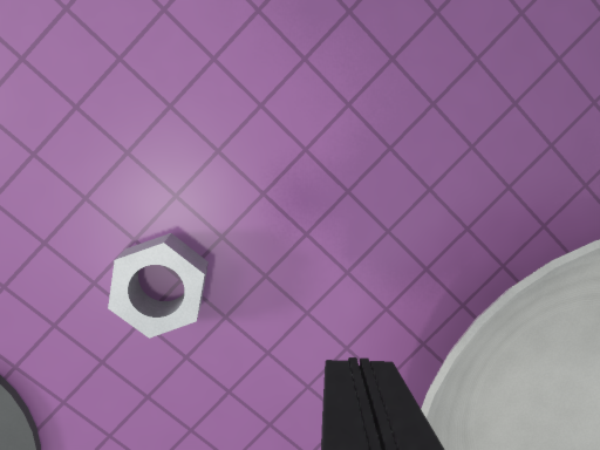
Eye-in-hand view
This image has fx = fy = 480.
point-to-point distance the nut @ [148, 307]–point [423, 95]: 134 mm
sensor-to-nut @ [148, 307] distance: 185 mm
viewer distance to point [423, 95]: 189 mm
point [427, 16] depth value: 184 mm
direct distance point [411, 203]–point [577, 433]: 135 mm
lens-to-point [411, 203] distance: 198 mm
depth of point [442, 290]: 206 mm
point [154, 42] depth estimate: 176 mm
